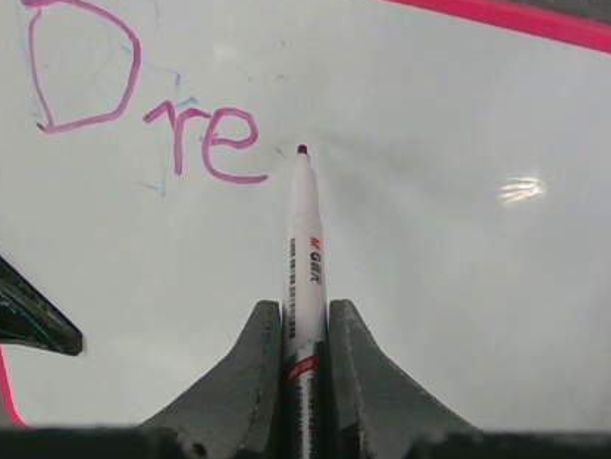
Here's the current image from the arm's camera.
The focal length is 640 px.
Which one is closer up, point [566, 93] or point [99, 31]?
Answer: Point [566, 93] is closest.
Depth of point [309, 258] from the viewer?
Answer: Somewhere near 0.144 m.
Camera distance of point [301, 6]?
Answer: It's 0.180 m away.
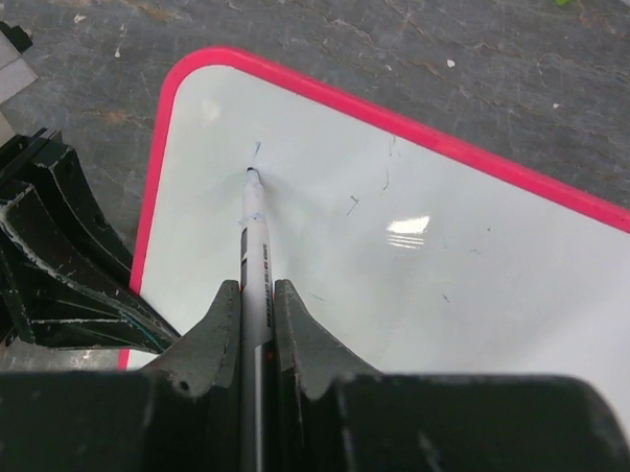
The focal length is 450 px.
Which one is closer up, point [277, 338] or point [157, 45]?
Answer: Point [277, 338] is closest.
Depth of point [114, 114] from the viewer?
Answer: Somewhere near 0.360 m.
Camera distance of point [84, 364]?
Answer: It's 0.329 m away.
